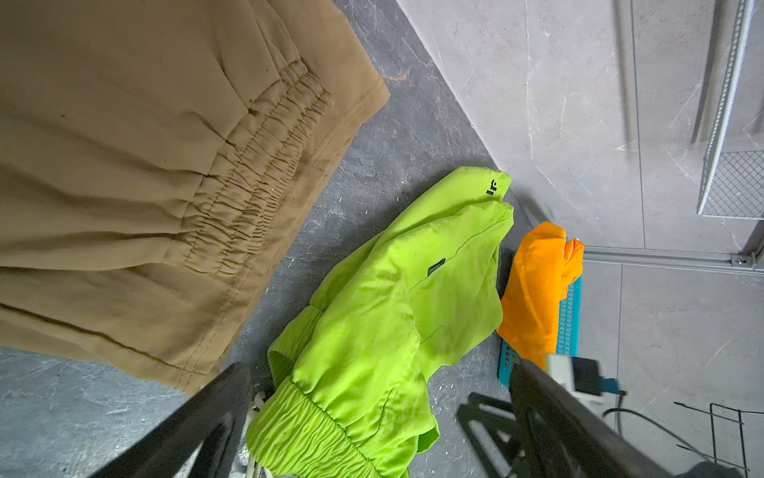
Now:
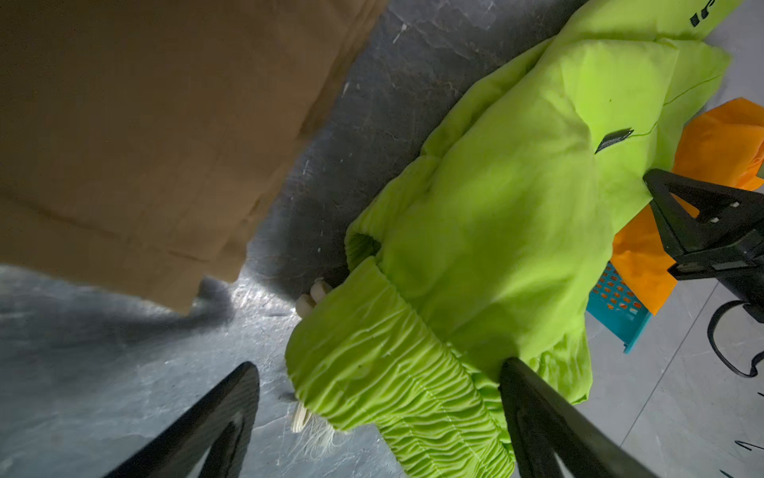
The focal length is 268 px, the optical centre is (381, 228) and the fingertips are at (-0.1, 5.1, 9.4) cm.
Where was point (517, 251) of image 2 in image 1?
[348, 362]
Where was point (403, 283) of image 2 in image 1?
[302, 387]
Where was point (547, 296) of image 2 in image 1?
[367, 378]
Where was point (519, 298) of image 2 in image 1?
[355, 382]
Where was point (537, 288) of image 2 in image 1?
[362, 375]
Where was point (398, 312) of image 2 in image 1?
[300, 400]
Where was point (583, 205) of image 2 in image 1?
[383, 330]
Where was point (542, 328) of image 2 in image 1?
[367, 394]
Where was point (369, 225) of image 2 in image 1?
[280, 347]
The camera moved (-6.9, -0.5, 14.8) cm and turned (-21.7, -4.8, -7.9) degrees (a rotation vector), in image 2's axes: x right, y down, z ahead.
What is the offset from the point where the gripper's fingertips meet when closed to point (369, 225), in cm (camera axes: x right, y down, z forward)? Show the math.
Match in image 1: (280, 347)
Lens distortion: small
Without the rotation = (280, 347) rotated by (21.7, 4.8, 7.9) degrees = (305, 226)
Shift in x = 305 - 369 = -64 px
Pixels from centre = 305 - 381 = -76 px
Depth = (focal length · move right - pixels from centre · move ahead) / shift = (268 · (-6.9) - (-76) · 14.8) / (-64) = (-1849.2 - (-1124.8)) / (-64) = -724.4 / (-64) = 11.3 cm
Right of the camera = (x - centre x) · depth / focal length = (369 - 381) · 11.3 / 268 = -0.5 cm
Down from the camera = (y - centre y) · depth / focal length = (225 - 228) · 11.3 / 268 = -0.1 cm
Offset = (right, down, depth) - fingertips = (-0.5, -0.1, 11.3) - (-0.1, 5.1, 9.4) = (-0.4, -5.2, 1.9) cm
Between the fingers? no
